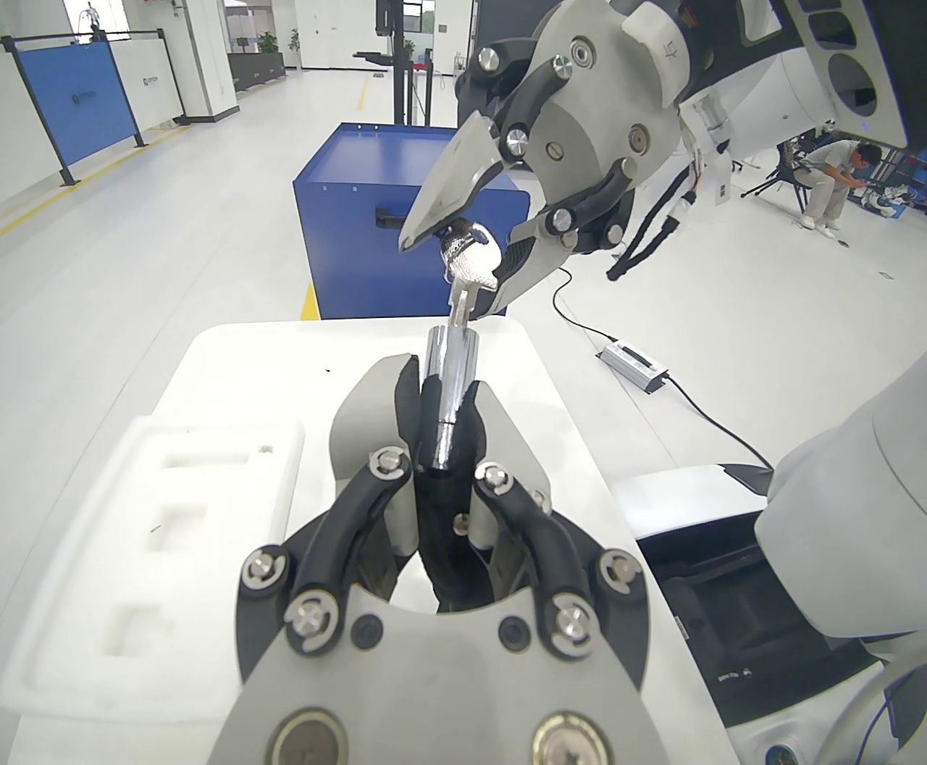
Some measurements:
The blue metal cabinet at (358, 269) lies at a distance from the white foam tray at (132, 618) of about 58.3 cm.
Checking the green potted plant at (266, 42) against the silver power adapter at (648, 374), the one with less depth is the silver power adapter.
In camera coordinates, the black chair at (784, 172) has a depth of 356.6 cm.
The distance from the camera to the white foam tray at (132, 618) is 27.4 cm.
